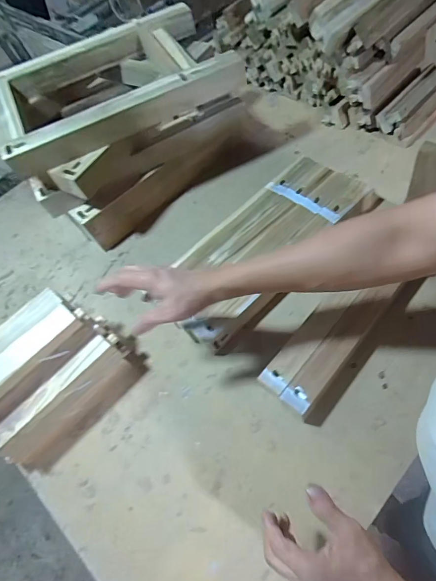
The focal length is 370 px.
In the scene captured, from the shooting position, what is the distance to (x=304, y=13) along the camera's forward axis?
0.76 meters

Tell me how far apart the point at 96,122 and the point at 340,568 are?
2.473ft

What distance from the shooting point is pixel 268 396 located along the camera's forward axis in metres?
0.58

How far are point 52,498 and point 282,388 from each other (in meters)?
0.40

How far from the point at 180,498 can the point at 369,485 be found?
0.918 feet

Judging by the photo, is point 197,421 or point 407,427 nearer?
point 407,427

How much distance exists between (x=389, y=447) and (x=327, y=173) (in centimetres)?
54.3

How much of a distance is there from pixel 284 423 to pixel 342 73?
0.72 meters

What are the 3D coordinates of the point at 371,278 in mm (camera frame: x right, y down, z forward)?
(190, -13, 420)

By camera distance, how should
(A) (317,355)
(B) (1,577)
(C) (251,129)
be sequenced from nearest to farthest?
(A) (317,355), (C) (251,129), (B) (1,577)

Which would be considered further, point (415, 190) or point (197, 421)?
point (197, 421)

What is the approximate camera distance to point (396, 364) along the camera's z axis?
55.2 centimetres

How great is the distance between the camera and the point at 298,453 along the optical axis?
0.52 meters

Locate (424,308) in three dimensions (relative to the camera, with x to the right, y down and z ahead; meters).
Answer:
(0.366, 0.033, 0.588)

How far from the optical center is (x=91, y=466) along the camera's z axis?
607 mm

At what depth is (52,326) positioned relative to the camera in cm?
60.9

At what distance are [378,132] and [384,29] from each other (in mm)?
194

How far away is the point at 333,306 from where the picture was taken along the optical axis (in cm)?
58.5

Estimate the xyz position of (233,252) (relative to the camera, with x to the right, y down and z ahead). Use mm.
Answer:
(39, -67, 707)

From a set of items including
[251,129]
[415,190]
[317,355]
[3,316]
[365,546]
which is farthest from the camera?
[251,129]

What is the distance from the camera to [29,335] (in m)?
0.61

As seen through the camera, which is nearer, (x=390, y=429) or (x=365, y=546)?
(x=365, y=546)

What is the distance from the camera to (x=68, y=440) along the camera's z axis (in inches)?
24.91
